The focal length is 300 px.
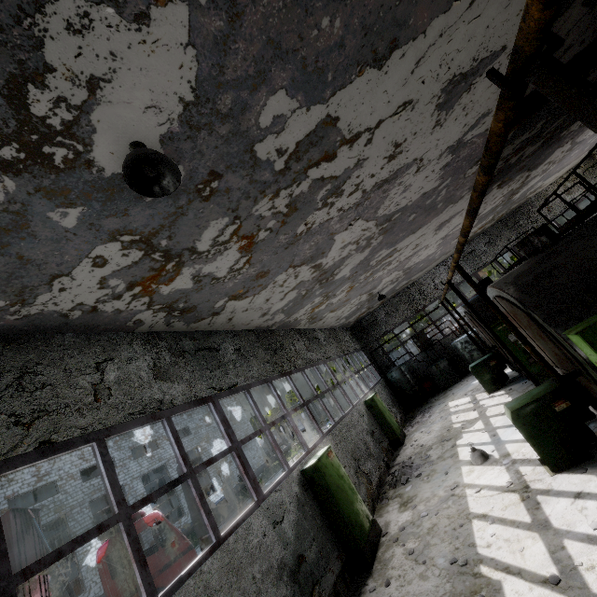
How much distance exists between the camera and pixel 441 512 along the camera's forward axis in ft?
23.6

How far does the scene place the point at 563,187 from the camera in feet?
60.1

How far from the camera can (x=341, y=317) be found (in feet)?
58.2

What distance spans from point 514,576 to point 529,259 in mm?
5830

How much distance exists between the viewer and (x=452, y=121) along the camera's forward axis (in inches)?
250

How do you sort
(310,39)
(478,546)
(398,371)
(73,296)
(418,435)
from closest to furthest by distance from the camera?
(310,39) < (73,296) < (478,546) < (418,435) < (398,371)

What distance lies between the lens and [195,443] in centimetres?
3419

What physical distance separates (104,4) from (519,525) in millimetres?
8915

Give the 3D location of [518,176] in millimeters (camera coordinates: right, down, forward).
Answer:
(9567, -5302, 13000)

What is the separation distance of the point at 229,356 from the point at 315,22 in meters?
7.33

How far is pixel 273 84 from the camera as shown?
3508 millimetres

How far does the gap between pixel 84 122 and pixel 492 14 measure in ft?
19.0

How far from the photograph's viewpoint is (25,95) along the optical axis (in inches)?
96.0

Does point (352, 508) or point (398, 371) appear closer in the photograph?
point (352, 508)

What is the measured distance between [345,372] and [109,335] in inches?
2253

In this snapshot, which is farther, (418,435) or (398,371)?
(398,371)

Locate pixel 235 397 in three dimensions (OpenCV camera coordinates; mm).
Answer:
(-9380, 14800, 44469)

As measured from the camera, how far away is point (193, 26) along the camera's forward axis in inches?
105

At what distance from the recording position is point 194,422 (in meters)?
36.0

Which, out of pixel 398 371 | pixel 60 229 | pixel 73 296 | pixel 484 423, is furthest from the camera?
pixel 398 371

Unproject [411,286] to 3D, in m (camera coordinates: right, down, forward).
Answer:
(8.14, -0.84, 21.44)

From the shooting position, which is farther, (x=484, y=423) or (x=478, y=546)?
(x=484, y=423)

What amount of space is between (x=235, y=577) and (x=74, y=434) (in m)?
3.44
